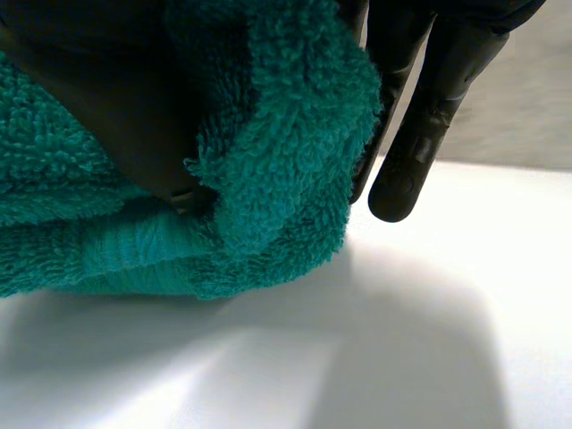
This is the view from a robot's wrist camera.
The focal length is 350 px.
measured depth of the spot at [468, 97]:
0.511 m
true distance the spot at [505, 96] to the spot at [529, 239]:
0.329 m
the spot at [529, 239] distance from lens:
0.253 m
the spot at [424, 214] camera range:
0.298 m
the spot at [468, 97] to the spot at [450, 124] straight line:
0.043 m
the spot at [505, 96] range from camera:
0.491 m
